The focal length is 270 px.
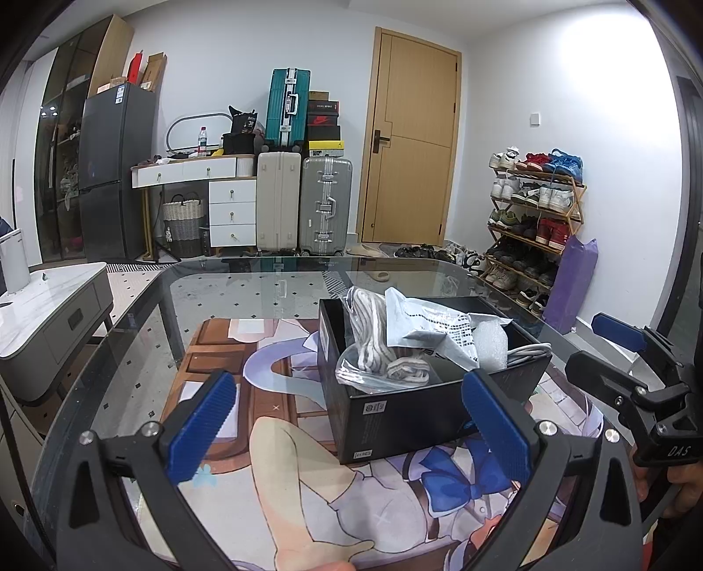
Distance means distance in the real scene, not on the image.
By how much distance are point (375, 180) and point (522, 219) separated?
1328mm

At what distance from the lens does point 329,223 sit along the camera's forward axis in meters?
1.86

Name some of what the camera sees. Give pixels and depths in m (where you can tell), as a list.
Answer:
- shoe rack (532,220): 1.411 m
- black cardboard box (422,413): 0.154 m
- illustrated mat (273,444): 0.172 m
- glass table (220,281)
- grey side cabinet (51,319)
- white drawer desk (220,207): 1.662 m

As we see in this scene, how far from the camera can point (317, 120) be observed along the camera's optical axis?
1673mm

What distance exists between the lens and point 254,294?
0.49 metres

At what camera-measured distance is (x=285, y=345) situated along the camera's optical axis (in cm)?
28.8

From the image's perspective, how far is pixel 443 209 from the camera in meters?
2.56

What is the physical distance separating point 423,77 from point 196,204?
2.30m

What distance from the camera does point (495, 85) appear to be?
160.0cm

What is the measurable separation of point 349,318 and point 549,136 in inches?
80.72

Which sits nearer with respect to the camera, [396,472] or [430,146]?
[396,472]

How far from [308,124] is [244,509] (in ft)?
6.76

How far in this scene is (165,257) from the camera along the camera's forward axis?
5.890 ft

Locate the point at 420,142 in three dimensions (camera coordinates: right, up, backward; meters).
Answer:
(0.662, 1.412, -2.200)

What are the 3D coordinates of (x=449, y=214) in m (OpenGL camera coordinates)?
(1.039, 0.812, -2.610)

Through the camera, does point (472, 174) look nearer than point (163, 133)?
No

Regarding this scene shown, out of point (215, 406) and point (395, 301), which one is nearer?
point (215, 406)

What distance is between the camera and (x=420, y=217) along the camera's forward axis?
8.351 ft
